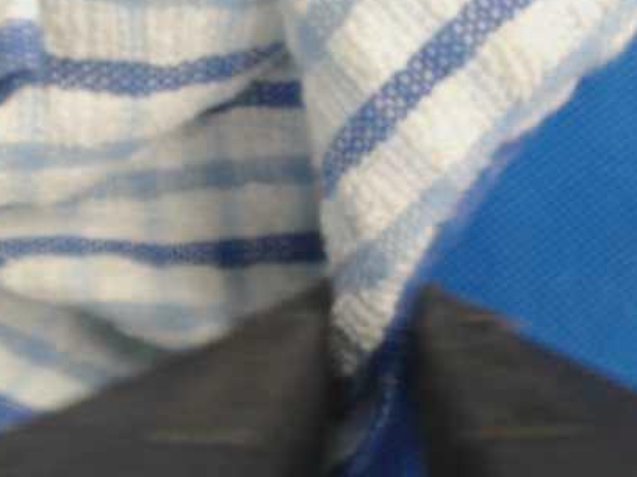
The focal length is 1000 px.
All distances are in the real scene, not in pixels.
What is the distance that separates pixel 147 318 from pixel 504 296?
0.173 ft

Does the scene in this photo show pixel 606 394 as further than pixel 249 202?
No

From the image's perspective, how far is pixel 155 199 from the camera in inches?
5.37

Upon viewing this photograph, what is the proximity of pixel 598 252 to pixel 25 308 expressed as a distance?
84 millimetres

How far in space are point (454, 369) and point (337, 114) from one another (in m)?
0.033

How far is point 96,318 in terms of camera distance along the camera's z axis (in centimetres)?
13.7

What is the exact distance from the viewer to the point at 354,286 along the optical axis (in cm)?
12.2

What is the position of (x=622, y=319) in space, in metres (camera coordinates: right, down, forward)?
(0.046, 0.012, 0.148)

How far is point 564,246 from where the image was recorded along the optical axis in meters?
0.149

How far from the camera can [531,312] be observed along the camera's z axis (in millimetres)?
148

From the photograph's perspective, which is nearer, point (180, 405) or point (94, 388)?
point (180, 405)

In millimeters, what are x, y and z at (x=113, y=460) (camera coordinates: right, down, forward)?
(-19, 20, 91)

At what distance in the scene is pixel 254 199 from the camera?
13.7cm

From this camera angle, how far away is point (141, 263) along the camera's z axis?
0.135m

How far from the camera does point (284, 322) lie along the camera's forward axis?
12.1 centimetres

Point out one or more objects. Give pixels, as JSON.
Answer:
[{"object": "towel", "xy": [149, 136]}]

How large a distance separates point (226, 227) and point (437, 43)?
40 millimetres
